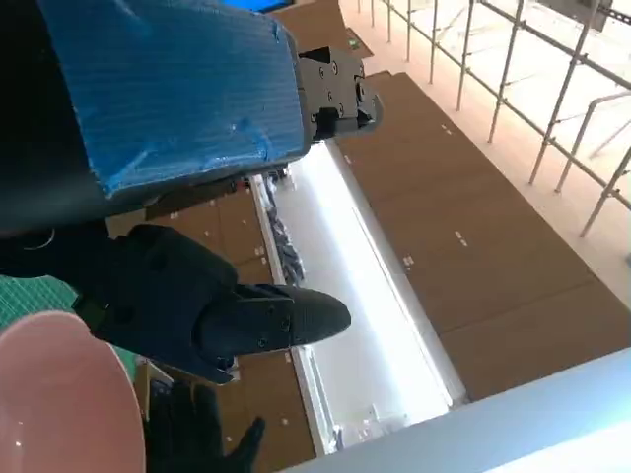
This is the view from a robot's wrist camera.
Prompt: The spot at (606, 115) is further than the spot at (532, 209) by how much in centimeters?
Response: Around 38 centimetres

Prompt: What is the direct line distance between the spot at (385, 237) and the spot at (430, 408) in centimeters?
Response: Around 94 centimetres

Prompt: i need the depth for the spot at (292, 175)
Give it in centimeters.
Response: Around 324 centimetres

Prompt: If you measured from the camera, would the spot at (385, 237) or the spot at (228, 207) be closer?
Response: The spot at (385, 237)

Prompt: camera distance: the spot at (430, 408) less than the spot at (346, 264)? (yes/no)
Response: Yes

